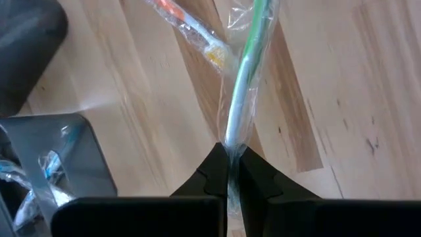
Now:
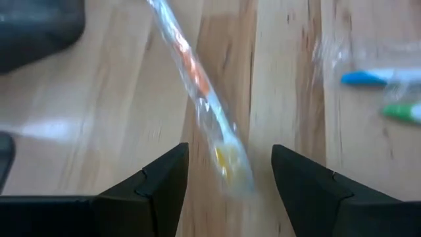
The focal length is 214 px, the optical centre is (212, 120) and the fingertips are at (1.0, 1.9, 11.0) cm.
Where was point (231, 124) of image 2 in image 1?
[210, 31]
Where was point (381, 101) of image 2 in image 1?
out of view
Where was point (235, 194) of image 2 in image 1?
[229, 72]
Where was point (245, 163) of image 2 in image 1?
[228, 51]
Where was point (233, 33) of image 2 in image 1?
out of view
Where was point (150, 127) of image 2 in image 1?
[160, 60]
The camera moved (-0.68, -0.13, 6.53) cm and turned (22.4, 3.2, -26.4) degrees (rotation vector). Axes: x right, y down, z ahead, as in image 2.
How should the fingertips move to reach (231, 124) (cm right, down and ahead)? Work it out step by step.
In image 1: (210, 31)
Lens distortion: small
Without the rotation = (210, 31) rotated by (-22.4, -3.2, 26.4) degrees = (217, 122)
Shift in x = 217 - 231 = -14 px
Pixels from centre = 217 - 212 = 5 px
Depth = (focal length * move right - pixels from centre * move ahead) / shift = (214 * (-0.68) - 5 * 6.53) / (-14) = (-145.52 - 32.65) / (-14) = -178.17 / (-14) = 12.7 cm
Right of the camera = (x - centre x) * depth / focal length = (231 - 212) * 12.7 / 214 = 1.1 cm
Down from the camera = (y - centre y) * depth / focal length = (124 - 120) * 12.7 / 214 = 0.2 cm
Offset = (right, down, depth) - fingertips = (1.1, 0.2, 12.7) - (1.0, 1.9, 11.0) = (0.1, -1.7, 1.7) cm
Between the fingers? no
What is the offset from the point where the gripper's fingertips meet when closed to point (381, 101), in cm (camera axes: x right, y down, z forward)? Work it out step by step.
In image 1: out of view, so can't triangulate
Depth ≈ 12.3 cm
Right of the camera ≈ 9.9 cm
Down from the camera ≈ -1.1 cm
Offset = (right, down, depth) - fingertips = (9.9, -1.1, 12.3) - (1.0, 1.9, 11.0) = (8.9, -3.0, 1.3) cm
Between the fingers? no
